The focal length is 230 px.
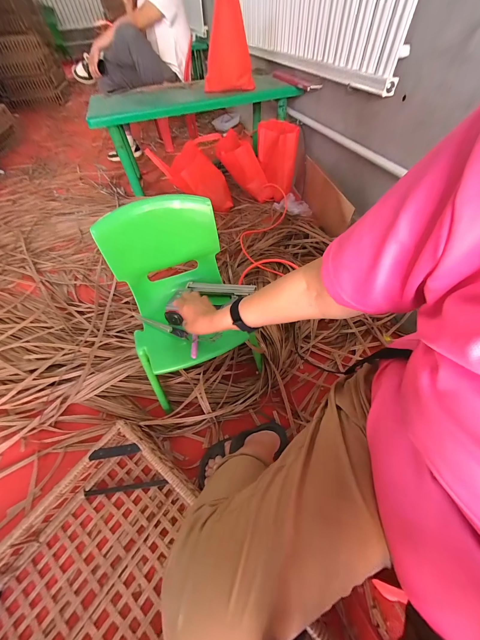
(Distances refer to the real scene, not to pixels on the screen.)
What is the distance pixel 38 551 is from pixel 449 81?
1776 mm

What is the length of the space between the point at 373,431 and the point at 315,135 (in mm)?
1893

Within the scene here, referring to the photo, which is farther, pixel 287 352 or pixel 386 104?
pixel 386 104

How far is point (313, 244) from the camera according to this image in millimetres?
1134

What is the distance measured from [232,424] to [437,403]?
0.659m

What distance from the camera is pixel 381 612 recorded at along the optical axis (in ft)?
1.670

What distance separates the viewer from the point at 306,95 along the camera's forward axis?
1.531 meters

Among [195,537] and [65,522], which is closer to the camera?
[195,537]

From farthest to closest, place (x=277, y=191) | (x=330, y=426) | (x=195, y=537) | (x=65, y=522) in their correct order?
1. (x=277, y=191)
2. (x=65, y=522)
3. (x=330, y=426)
4. (x=195, y=537)

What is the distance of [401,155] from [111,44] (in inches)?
87.56

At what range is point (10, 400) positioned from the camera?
2.556 ft

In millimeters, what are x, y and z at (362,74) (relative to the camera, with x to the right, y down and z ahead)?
(541, -1080, 1032)

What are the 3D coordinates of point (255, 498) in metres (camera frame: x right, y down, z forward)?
(0.019, 0.222, 0.293)

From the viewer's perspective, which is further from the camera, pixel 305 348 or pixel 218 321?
pixel 305 348

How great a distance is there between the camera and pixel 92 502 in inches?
25.22

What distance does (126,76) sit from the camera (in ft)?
5.767

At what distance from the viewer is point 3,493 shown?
659 mm

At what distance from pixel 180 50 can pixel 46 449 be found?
8.913 feet

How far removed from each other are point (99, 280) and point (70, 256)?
0.318m

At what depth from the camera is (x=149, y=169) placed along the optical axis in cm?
205.2

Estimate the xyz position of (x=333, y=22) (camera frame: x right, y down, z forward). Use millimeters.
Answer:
(439, -1399, 1102)

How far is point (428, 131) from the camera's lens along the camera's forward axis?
864 mm

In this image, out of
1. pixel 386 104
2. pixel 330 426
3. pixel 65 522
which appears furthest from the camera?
pixel 386 104
